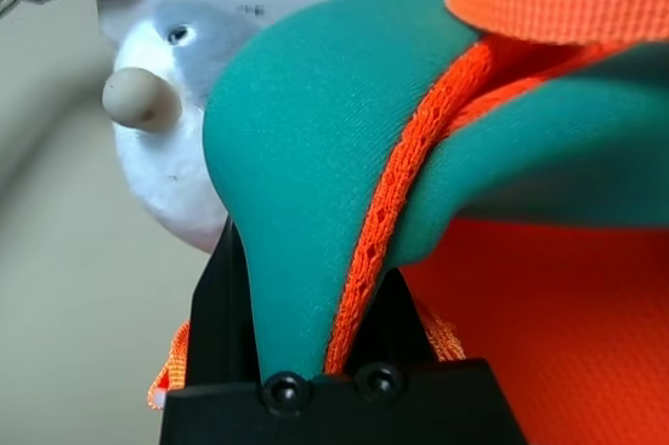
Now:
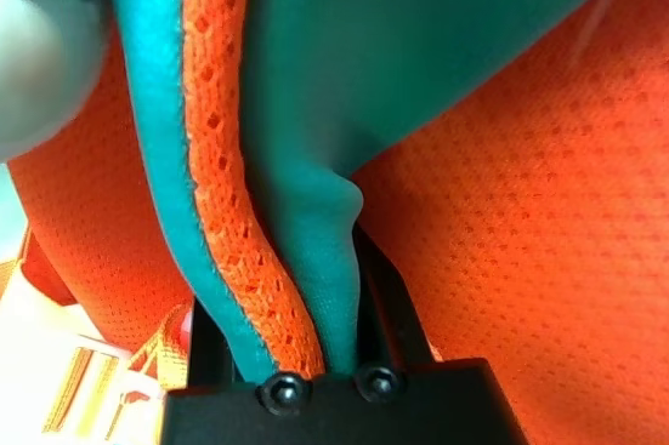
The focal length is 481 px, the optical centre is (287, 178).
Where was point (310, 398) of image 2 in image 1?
on the gripper
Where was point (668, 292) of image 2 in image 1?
out of view
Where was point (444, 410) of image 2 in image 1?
on the gripper
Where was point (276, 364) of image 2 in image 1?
moved
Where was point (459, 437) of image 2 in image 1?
on the gripper
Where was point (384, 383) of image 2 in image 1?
on the gripper
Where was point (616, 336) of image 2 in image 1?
out of view
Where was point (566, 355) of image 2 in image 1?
out of view
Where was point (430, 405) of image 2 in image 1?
on the gripper
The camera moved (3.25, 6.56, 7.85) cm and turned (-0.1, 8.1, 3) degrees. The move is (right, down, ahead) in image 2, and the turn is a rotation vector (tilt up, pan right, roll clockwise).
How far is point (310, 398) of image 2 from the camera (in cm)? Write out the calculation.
In image 1: it moves with the camera, so can't triangulate
Estimated depth ≈ 6.8 cm
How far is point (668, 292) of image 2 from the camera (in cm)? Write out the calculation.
In image 1: out of view, so can't triangulate
Estimated depth ≈ 9.7 cm
